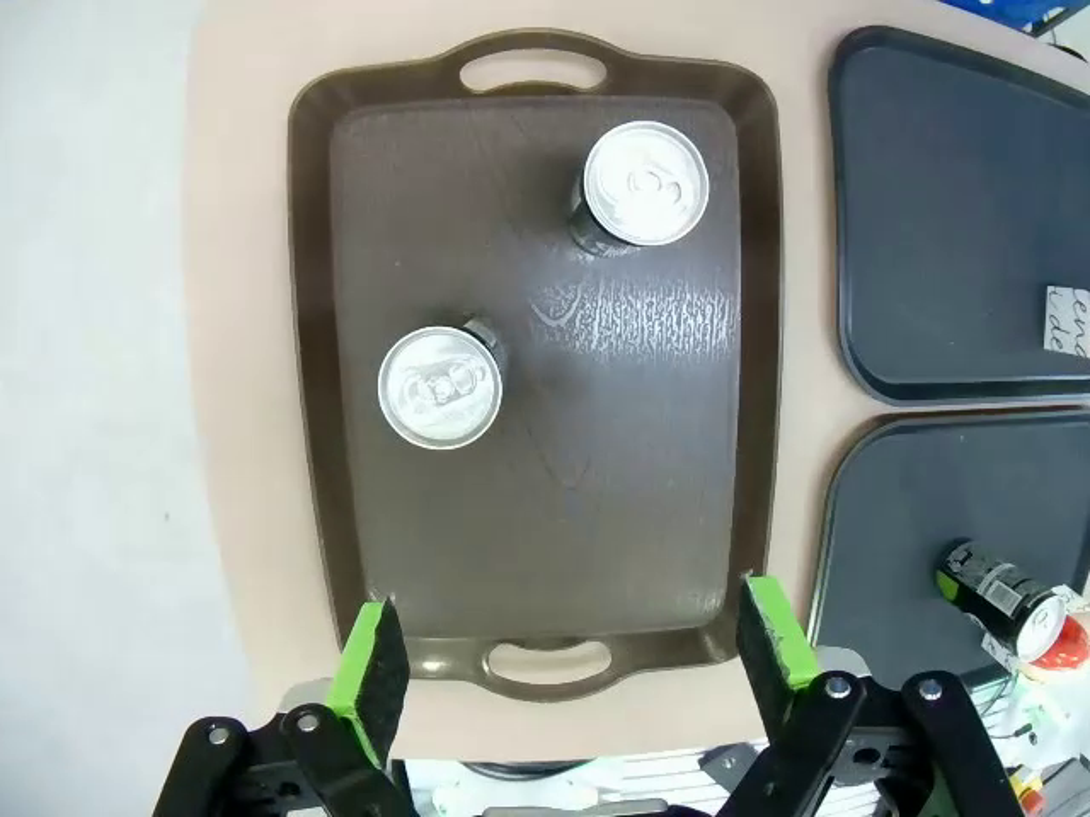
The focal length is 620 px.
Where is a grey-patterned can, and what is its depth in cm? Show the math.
Location: (440, 385)
Edge pixels: (378, 395), (501, 381)
Size in the image = sqrt((501 - 378)**2 + (395 - 381)**2) = 124 px
True size ~ 5.2 cm
Distance = focal length * true size / size in the image = 620 * 5.2 / 124 = 26.0 cm
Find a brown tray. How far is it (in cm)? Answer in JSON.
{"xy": [530, 513], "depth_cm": 39.1}
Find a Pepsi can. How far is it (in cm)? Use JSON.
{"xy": [646, 186], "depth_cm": 23.6}
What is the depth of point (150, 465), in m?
0.47
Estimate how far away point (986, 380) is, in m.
0.38
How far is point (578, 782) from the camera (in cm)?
60.5
